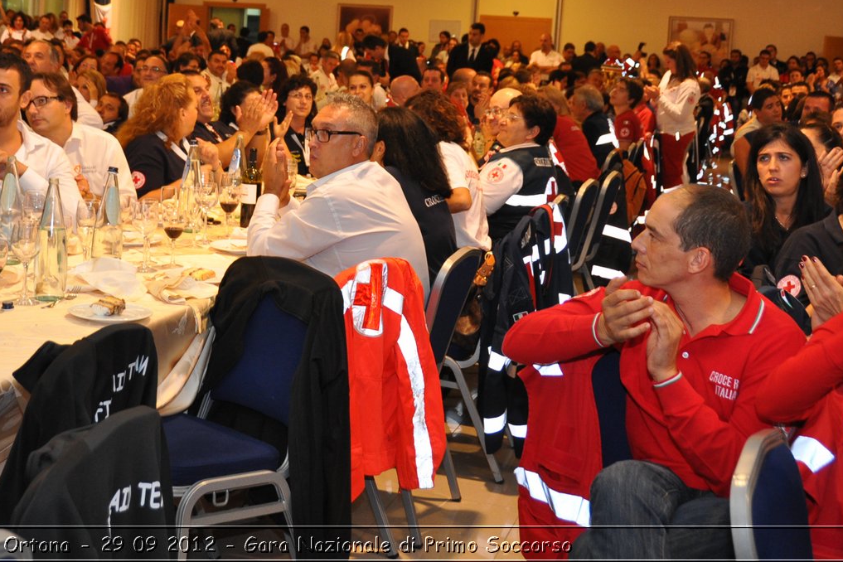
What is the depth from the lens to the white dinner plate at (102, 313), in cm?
305.1
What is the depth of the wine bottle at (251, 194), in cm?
485.2
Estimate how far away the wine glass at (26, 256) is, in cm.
324.8
